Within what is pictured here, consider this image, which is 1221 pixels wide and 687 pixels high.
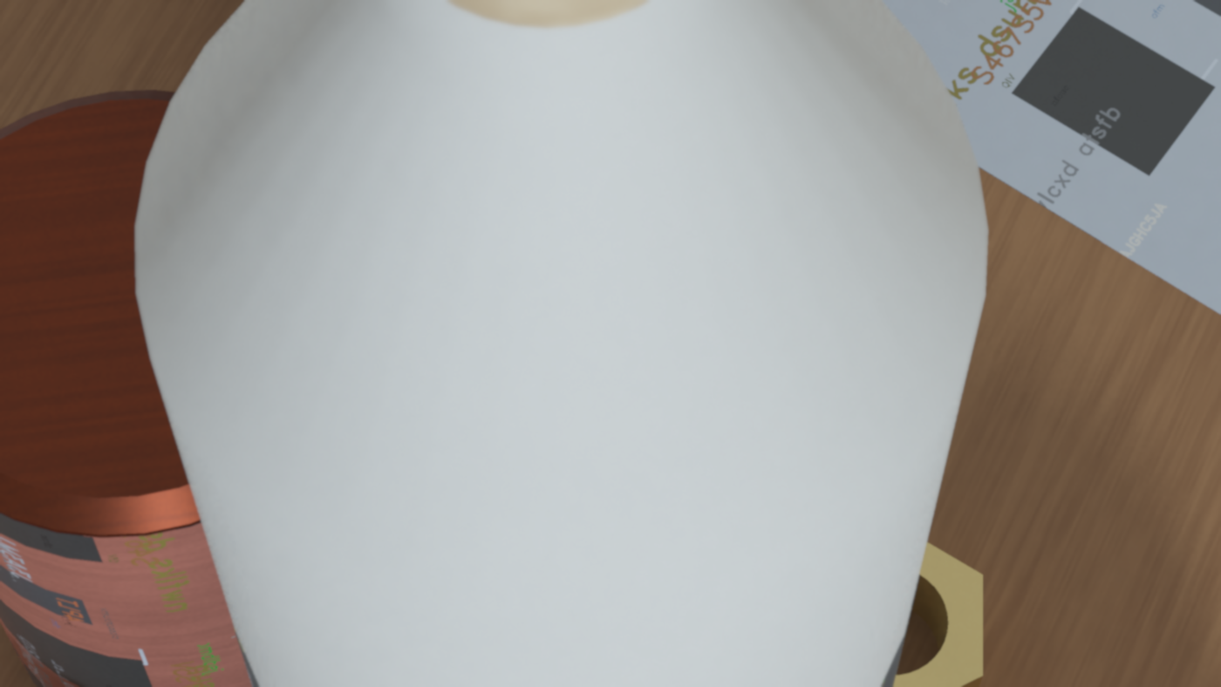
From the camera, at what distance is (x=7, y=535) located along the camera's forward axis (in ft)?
1.472

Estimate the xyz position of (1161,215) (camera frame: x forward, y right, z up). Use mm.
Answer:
(581, 104, 24)

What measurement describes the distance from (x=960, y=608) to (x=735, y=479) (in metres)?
0.244

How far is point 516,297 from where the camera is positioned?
27.4 centimetres

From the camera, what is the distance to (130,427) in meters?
0.441

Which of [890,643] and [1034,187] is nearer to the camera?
[890,643]

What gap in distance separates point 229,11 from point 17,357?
0.170 metres

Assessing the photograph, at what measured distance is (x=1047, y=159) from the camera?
586 mm

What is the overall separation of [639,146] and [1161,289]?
1.063 ft

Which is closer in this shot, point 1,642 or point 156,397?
point 156,397

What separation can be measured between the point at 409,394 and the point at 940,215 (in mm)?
58

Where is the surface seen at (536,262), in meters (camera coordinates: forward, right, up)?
(0.272, -0.007, 0.007)

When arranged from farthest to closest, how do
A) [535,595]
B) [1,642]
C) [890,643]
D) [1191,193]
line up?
[1191,193]
[1,642]
[890,643]
[535,595]

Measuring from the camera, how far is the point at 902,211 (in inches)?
11.66

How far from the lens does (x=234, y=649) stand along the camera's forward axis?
48.5cm

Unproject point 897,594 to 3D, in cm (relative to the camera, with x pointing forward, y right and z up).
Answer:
(34.6, 3.2, -2.8)

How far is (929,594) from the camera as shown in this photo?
53.4 centimetres

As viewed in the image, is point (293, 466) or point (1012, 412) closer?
point (293, 466)

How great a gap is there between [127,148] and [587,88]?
0.213 m

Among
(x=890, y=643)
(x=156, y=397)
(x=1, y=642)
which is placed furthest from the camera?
(x=1, y=642)

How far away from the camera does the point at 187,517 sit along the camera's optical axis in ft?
1.438

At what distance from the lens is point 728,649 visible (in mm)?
312

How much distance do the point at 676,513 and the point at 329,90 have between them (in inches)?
2.06
